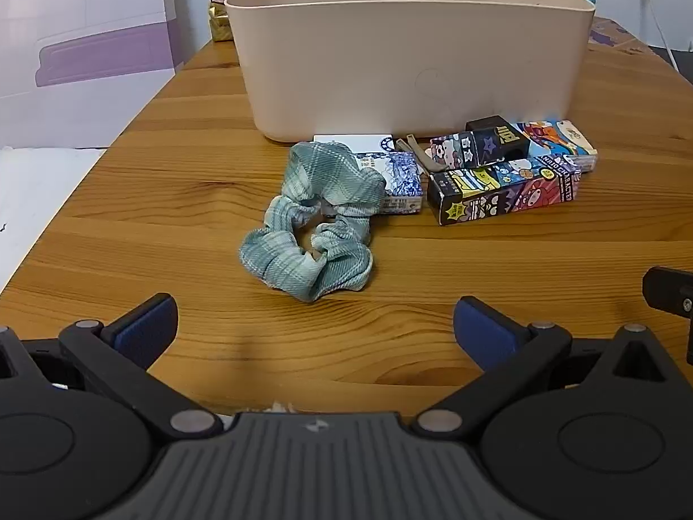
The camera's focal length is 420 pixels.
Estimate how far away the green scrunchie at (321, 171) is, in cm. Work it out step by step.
Physical size ≈ 7.7 cm
Edge pixels: (288, 293), (356, 162)
Size in pixels = √((356 - 288)² + (293 - 162)²) = 148 px
Depth = focal length · physical size / size in pixels = 420 · 7.7 / 148 = 21.9 cm
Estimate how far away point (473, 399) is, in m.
0.065
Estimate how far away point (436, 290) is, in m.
0.217
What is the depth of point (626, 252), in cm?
21.7
